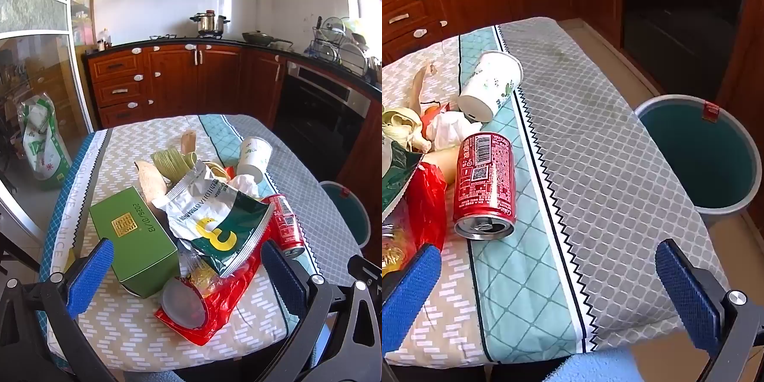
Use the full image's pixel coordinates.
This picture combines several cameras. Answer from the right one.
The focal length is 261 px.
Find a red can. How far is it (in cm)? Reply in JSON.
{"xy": [486, 186], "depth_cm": 21.4}
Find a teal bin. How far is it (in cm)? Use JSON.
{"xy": [700, 156], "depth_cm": 45.7}
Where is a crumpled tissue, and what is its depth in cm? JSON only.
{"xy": [448, 126], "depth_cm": 27.1}
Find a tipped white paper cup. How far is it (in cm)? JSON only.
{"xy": [490, 83], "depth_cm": 30.5}
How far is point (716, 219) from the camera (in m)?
0.284
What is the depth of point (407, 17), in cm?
110.0
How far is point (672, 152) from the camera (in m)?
0.492
